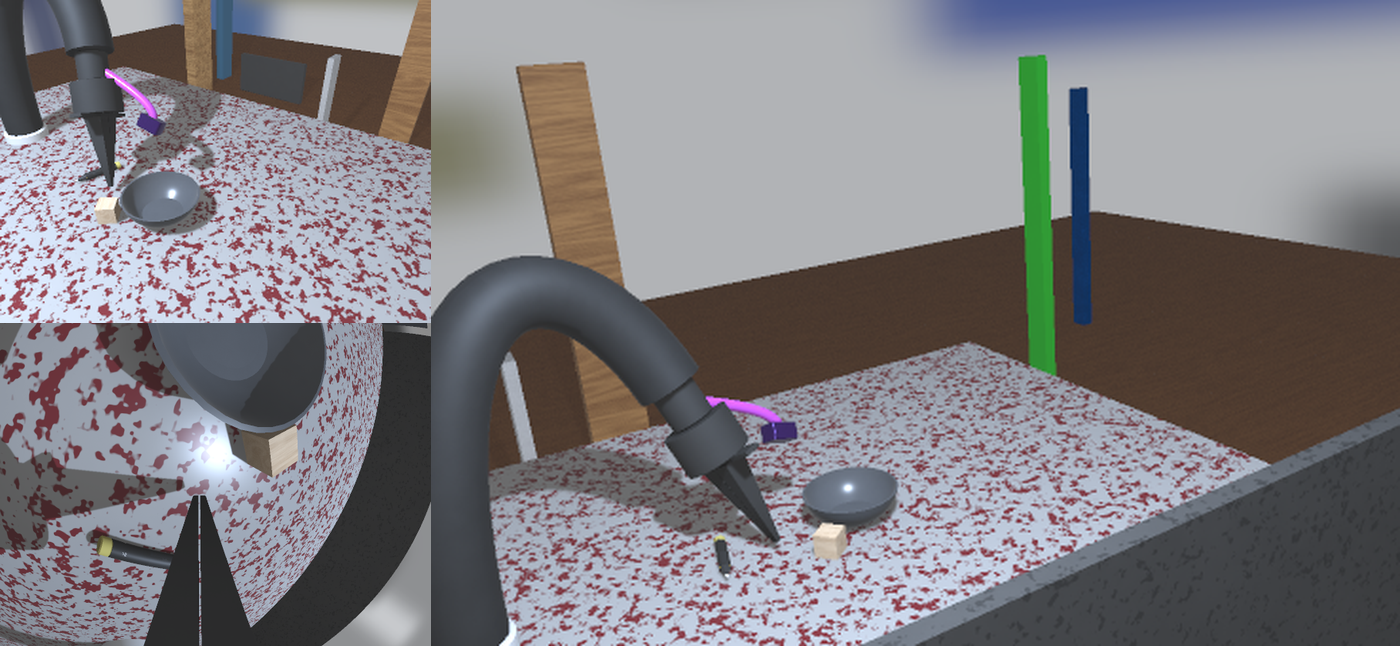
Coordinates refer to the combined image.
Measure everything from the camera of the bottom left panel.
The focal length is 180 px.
Centering the tool tip on the bowl calls for a sideways translation of 2.9 cm right.
The gripper's remaining advance to be level with the bowl is 4.4 cm.
The separation between the fingertips and the block measures 5.7 cm.
